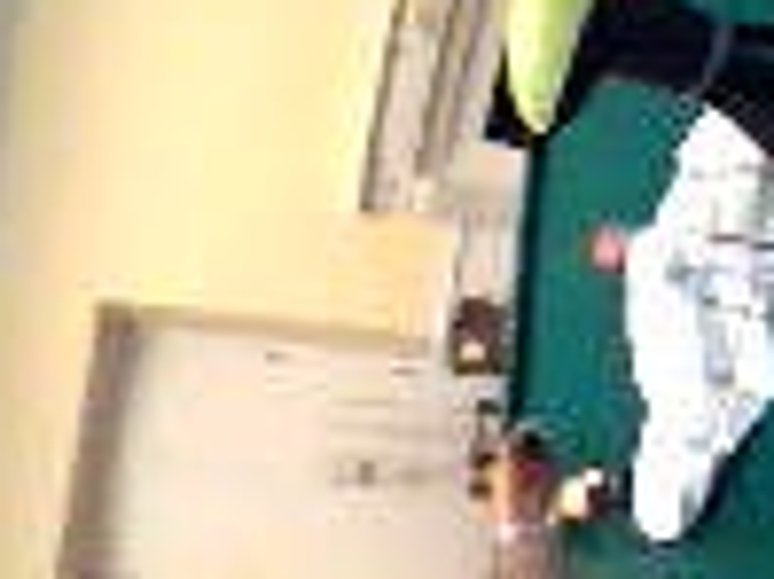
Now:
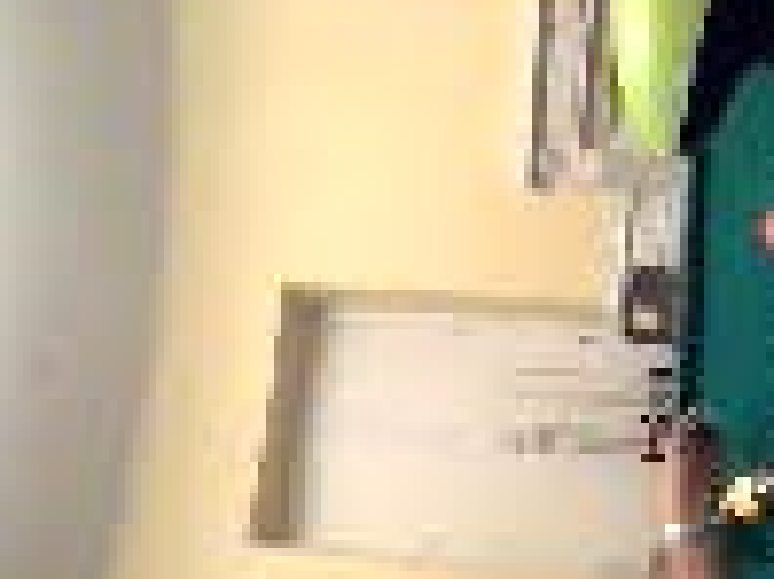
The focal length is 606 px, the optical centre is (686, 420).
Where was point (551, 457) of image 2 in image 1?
[371, 491]
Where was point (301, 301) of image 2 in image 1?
[113, 319]
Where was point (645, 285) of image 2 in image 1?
[471, 317]
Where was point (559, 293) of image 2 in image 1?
[385, 322]
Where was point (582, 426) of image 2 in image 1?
[403, 458]
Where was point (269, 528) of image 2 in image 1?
[79, 557]
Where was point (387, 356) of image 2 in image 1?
[202, 380]
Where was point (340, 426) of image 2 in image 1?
[151, 458]
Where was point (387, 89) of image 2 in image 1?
[223, 101]
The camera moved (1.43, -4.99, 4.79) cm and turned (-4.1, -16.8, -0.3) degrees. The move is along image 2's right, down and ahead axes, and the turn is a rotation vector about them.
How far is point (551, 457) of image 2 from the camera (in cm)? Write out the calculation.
In image 1: (371, 491)
Lens distortion: too large to triangulate
Estimated depth ≈ 320.3 cm
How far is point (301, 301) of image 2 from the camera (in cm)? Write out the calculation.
In image 1: (113, 319)
Lens distortion: too large to triangulate
Estimated depth ≈ 315.5 cm
